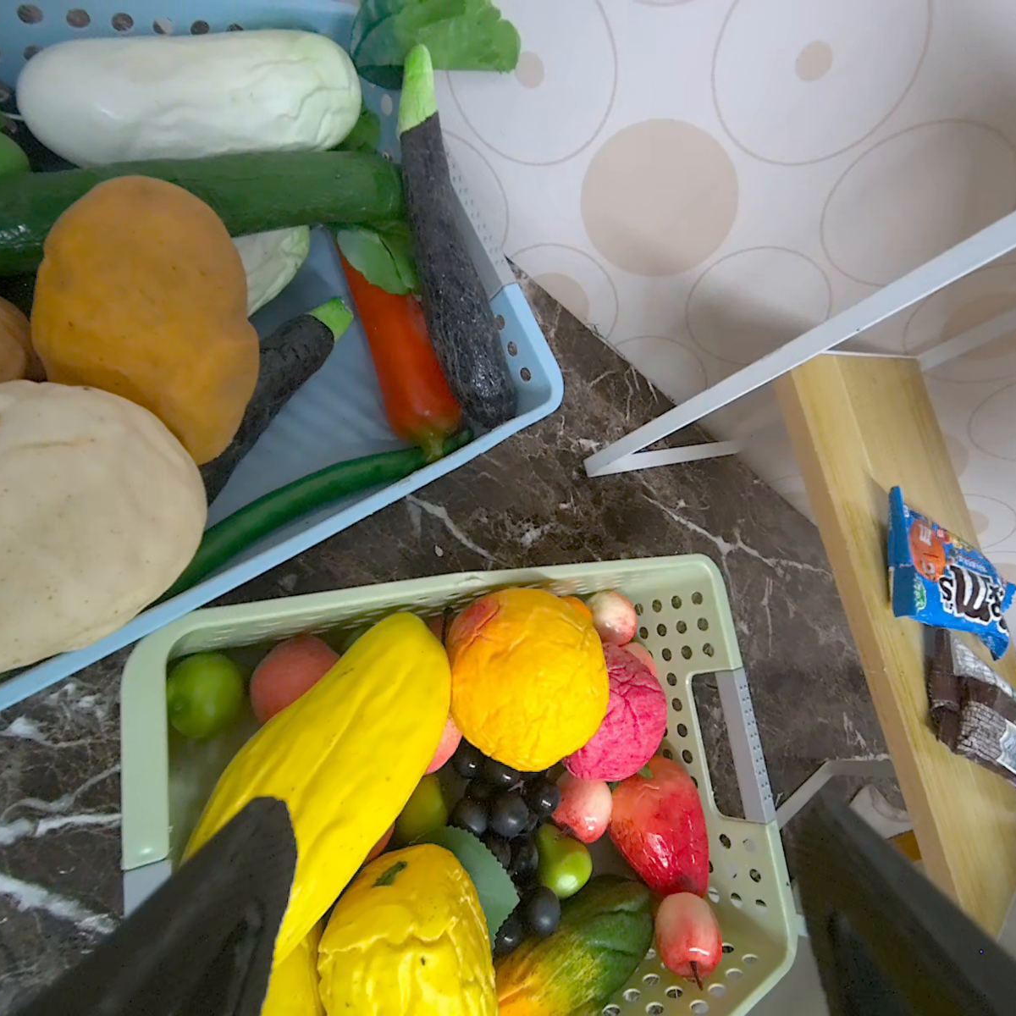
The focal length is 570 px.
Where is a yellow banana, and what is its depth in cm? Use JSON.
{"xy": [351, 731], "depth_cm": 19.7}
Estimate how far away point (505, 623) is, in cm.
23.2
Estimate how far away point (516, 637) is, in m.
0.229
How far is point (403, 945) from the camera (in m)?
0.194
